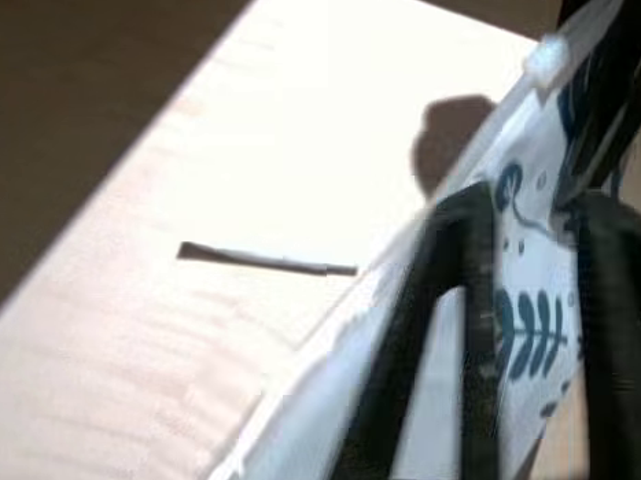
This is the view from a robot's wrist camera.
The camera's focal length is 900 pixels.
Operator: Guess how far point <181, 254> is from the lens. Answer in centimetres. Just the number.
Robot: 38.3
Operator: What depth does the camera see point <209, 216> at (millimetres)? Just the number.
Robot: 395
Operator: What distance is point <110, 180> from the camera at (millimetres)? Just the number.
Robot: 405
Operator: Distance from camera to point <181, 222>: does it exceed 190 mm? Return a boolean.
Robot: True
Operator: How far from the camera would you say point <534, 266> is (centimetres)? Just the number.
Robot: 23.0
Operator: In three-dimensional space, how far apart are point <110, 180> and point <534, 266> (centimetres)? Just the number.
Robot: 23.0
